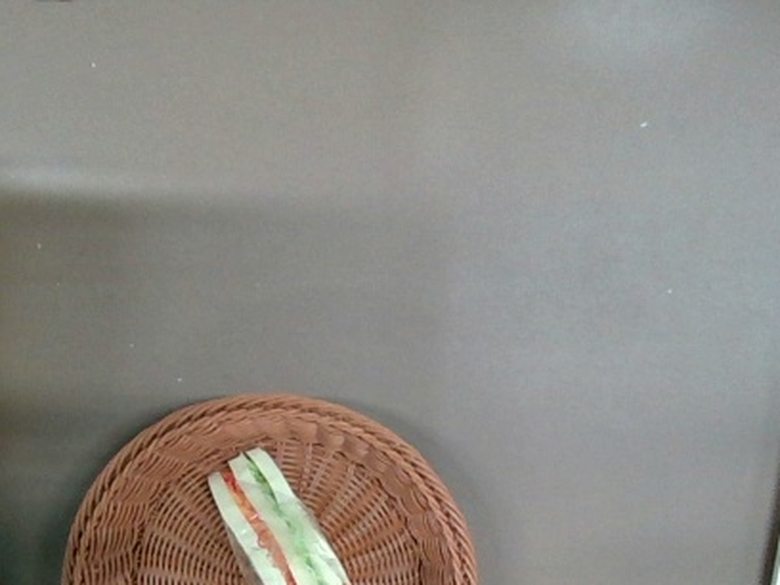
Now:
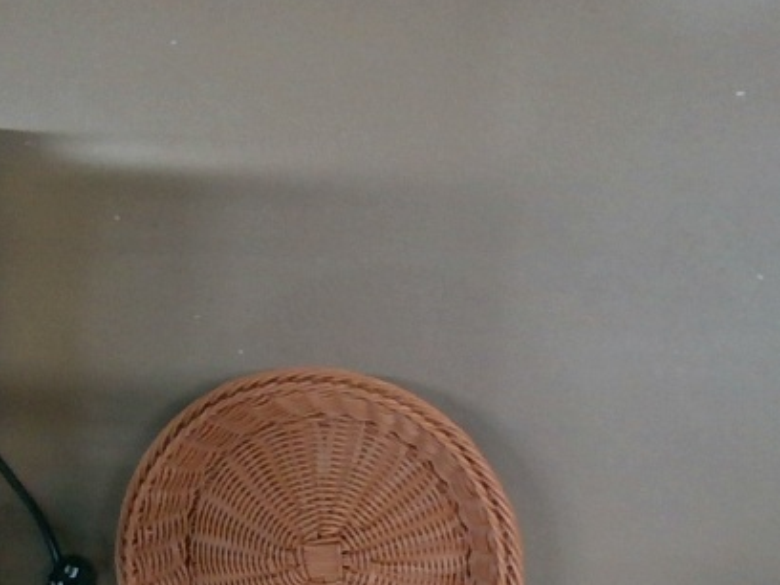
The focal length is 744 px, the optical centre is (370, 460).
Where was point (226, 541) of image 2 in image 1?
[175, 573]
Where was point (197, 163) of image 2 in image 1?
[124, 188]
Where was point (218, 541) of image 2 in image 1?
[167, 574]
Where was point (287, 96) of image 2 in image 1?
[216, 121]
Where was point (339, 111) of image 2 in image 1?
[270, 137]
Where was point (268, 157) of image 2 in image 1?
[199, 183]
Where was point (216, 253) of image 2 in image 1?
[149, 280]
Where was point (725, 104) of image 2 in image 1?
[631, 133]
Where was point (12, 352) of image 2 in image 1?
out of view
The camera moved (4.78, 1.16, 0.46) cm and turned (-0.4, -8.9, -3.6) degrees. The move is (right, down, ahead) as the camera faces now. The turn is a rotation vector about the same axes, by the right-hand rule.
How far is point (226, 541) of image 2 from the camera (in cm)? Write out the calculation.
Match in image 1: (175, 573)
Lens distortion: small
Without the rotation = (175, 573) rotated by (0.4, 8.9, 3.6) degrees = (288, 556)
Shift in x = 288 − 226 = 62 px
Pixels from centre = 288 − 370 = -82 px
Depth = (focal length × move right − pixels from centre × move ahead) / shift = (744 × 4.78 − (-82) × 0.46) / 62 = (3556.32 − (-37.72)) / 62 = 3594.04 / 62 = 58.0 cm
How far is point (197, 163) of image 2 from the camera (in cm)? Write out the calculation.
Match in image 1: (124, 188)
Lens distortion: small
Without the rotation = (124, 188) rotated by (0.4, 8.9, 3.6) degrees = (263, 181)
Shift in x = 263 − 197 = 66 px
Pixels from centre = 263 − 370 = -107 px
Depth = (focal length × move right − pixels from centre × move ahead) / shift = (744 × 4.78 − (-107) × 0.46) / 66 = (3556.32 − (-49.22)) / 66 = 3605.54 / 66 = 54.6 cm
